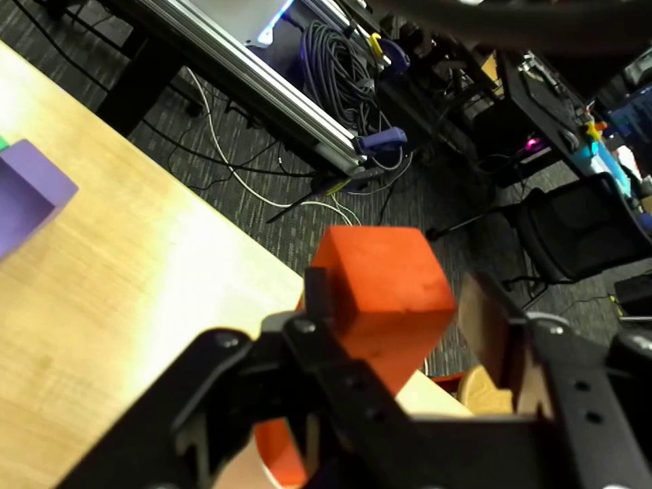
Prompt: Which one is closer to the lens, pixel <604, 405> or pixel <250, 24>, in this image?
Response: pixel <604, 405>

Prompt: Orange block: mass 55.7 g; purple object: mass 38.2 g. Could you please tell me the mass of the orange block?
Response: 55.7 g

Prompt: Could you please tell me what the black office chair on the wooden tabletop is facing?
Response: The black chair is actually on the dark floor, not on the wooden tabletop.

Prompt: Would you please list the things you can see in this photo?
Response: I can see a black gripper, an orange block, a purple object, a light wooden tabletop, cables, a black chair and some cluttered desks.

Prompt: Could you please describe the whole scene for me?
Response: A black gripper is in the foreground with an orange block at its fingers, beside a light wooden tabletop with a purple object at its left edge. Beyond the table is a dark carpeted floor with loose cables and a metal-edged frame. A black chair and cluttered desks are visible in the background.

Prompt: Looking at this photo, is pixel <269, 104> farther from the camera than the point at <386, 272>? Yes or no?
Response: Yes.

